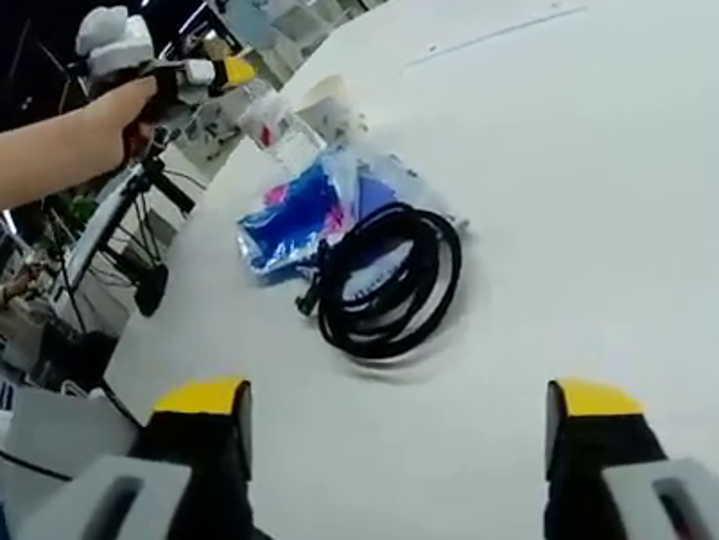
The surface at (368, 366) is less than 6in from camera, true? nope
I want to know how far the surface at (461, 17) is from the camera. Somewhere near 50.3cm.
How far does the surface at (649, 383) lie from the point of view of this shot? Looks like 12.8cm.
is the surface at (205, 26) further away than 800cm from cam nope
